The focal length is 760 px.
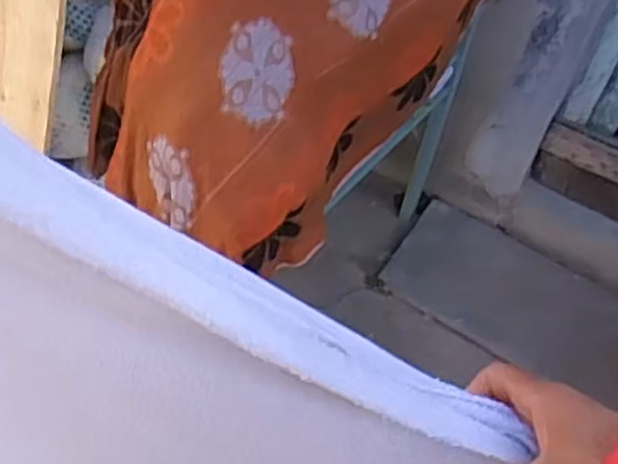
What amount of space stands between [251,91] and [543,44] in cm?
81.3

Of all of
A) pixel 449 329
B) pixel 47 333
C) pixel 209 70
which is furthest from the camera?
pixel 449 329

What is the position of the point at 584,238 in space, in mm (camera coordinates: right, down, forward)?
(639, 10, 1828)

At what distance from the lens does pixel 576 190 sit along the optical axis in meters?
1.795

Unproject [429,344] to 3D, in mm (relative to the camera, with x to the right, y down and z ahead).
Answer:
(265, 246, 1745)

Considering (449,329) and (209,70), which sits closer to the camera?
(209,70)

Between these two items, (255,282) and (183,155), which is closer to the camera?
(255,282)

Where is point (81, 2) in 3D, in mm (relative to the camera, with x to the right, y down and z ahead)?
(-353, -355, 1136)

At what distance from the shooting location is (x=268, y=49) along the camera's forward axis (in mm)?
995

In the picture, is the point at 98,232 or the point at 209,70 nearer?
the point at 98,232

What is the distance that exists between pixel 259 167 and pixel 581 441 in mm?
644

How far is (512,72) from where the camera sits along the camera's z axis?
1645 mm

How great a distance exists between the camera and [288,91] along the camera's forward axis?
1033mm

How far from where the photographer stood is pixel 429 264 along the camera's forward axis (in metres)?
1.865

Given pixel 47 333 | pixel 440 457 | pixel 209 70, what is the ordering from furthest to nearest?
pixel 209 70
pixel 440 457
pixel 47 333

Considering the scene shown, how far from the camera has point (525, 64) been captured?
63.48 inches

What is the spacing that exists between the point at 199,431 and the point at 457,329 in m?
1.433

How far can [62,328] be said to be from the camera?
37.7cm

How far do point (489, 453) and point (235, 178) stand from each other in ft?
2.071

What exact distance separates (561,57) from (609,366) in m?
0.741

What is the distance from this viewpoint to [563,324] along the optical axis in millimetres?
1866

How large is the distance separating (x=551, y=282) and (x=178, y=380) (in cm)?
160.7

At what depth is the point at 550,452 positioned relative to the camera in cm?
41.3
